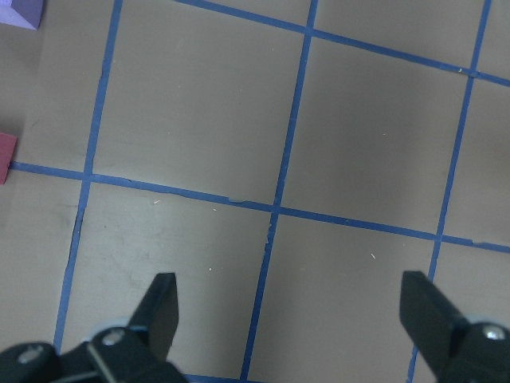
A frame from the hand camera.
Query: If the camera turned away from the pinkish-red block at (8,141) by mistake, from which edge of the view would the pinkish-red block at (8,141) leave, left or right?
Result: Left
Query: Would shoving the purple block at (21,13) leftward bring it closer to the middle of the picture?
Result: No
